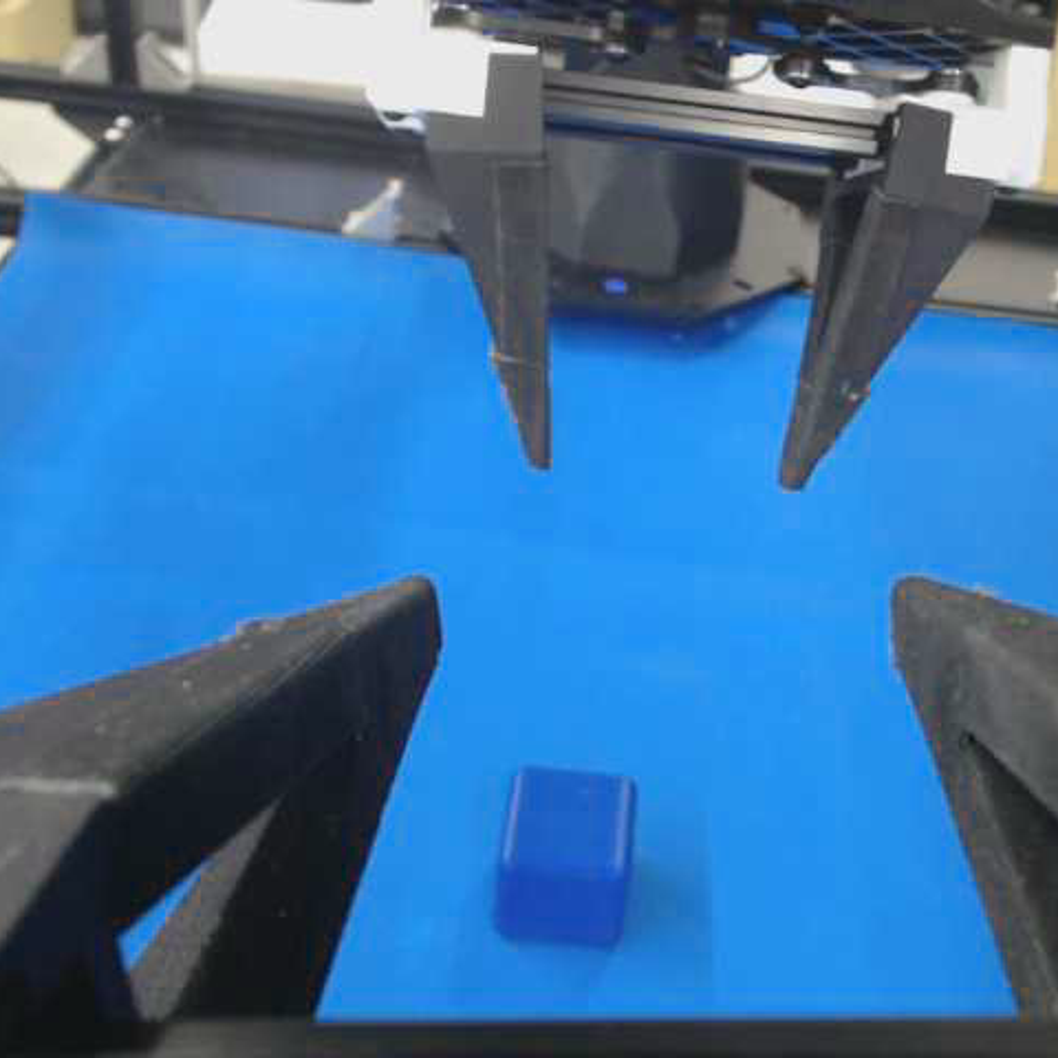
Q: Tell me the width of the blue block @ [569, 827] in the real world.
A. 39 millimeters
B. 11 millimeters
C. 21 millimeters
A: A. 39 millimeters
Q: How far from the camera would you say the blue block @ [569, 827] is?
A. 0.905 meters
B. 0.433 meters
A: B. 0.433 meters
